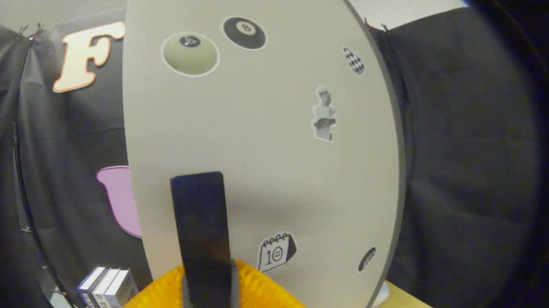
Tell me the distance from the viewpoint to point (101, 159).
The camera is 53.8 centimetres from point (101, 159).
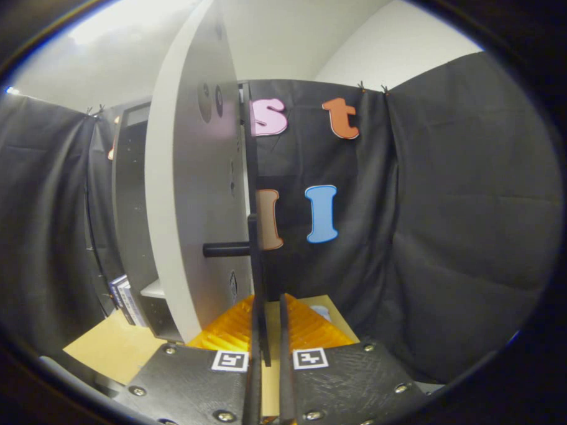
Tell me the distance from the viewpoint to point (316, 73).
The camera is 197.2 centimetres from point (316, 73).
